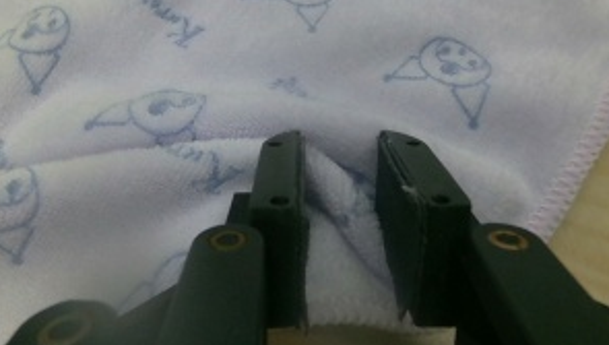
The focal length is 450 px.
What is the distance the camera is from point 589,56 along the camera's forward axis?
0.416ft

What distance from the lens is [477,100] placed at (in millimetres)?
114

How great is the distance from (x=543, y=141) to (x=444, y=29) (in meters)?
0.041

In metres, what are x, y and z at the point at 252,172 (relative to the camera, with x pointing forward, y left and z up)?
(0.102, 0.012, 0.000)

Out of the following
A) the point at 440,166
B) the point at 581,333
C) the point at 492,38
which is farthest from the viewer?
the point at 492,38

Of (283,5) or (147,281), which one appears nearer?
(147,281)

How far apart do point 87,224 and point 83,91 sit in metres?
0.040

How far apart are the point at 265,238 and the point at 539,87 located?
85mm

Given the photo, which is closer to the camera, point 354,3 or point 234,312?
point 234,312

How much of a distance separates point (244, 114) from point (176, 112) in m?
0.017

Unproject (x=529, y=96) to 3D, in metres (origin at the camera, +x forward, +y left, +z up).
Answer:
(0.113, -0.057, 0.020)

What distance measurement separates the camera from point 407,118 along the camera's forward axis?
0.114 m

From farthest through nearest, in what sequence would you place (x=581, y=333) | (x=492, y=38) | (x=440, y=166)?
(x=492, y=38) > (x=440, y=166) > (x=581, y=333)

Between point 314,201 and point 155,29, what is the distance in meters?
0.073

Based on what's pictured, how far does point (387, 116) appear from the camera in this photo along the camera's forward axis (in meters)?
0.114

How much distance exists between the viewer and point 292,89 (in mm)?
117

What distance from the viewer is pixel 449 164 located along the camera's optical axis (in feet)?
0.343

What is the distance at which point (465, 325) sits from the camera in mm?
74

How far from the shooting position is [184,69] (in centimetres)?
12.4

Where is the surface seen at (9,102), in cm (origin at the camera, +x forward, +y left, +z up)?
(11.9, 8.0, 1.9)

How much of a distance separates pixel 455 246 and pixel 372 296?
2.6cm

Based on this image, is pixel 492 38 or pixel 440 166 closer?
pixel 440 166

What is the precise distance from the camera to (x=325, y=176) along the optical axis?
0.334 feet
